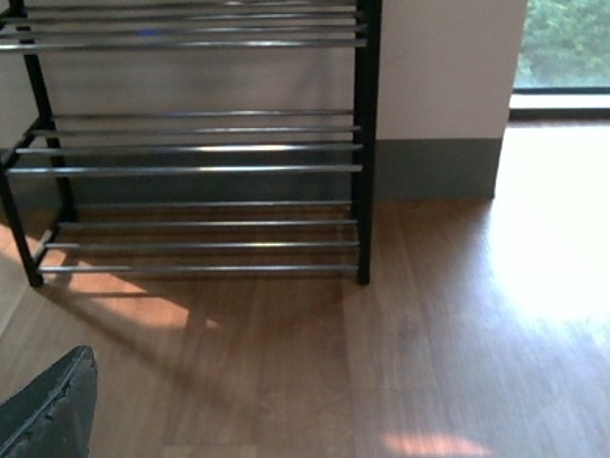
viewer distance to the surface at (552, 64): 1436 mm
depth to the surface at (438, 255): 982 mm
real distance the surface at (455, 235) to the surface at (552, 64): 650 mm
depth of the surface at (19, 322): 858 mm
